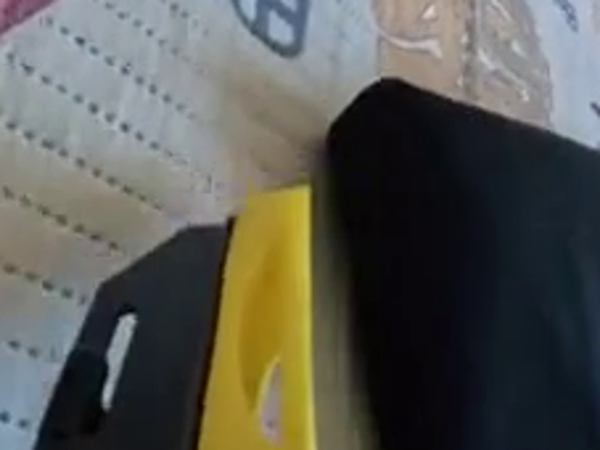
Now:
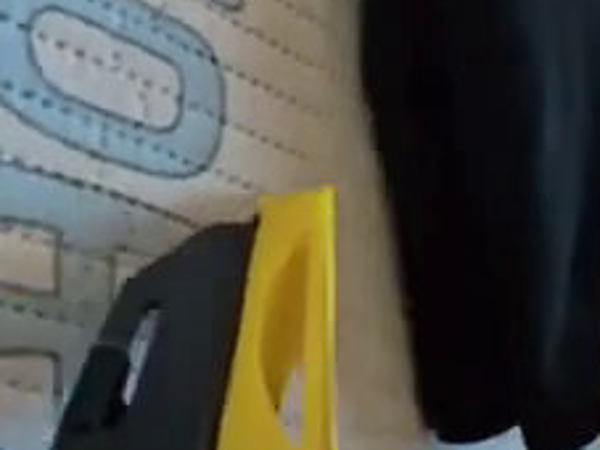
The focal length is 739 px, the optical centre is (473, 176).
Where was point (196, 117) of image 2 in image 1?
out of view
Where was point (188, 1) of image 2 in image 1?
out of view
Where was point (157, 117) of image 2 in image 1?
out of view
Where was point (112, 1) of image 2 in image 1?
out of view
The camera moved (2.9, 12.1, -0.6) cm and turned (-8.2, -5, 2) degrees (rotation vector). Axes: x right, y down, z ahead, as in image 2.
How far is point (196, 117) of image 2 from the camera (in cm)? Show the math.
In image 1: out of view, so can't triangulate
Depth ≈ 16.9 cm
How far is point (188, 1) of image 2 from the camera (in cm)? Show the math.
In image 1: out of view, so can't triangulate
Depth ≈ 17.4 cm
